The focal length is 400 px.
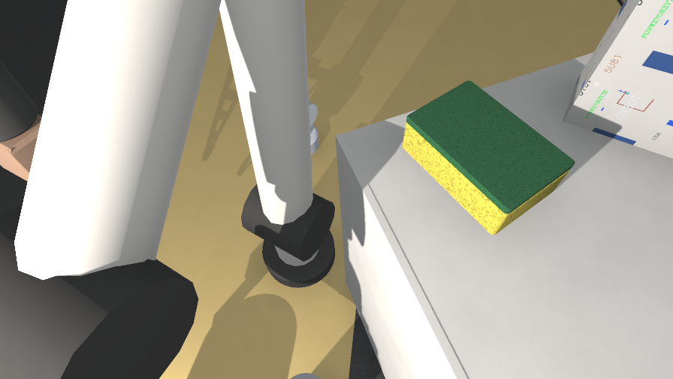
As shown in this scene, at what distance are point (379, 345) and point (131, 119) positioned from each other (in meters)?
0.420

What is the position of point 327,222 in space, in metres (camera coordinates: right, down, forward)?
(-0.013, 0.046, 0.560)

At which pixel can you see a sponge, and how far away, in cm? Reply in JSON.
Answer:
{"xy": [484, 155], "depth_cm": 27.2}

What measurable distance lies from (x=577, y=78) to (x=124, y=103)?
36.6cm

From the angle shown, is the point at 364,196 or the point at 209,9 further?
the point at 364,196

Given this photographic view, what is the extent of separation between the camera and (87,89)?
18.4 centimetres

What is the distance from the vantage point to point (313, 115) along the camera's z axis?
0.718m

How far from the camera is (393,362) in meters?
0.439

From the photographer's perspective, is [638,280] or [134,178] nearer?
[134,178]

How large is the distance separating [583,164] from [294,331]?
17.95 inches

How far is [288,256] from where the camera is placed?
593mm

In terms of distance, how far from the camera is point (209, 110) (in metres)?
0.859

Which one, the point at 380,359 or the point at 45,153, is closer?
the point at 45,153

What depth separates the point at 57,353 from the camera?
0.175 m

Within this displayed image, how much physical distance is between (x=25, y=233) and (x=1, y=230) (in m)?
0.028

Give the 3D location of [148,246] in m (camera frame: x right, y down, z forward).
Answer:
(-0.103, 0.031, 0.218)

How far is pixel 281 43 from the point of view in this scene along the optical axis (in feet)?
1.040

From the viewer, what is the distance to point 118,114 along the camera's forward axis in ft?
0.616
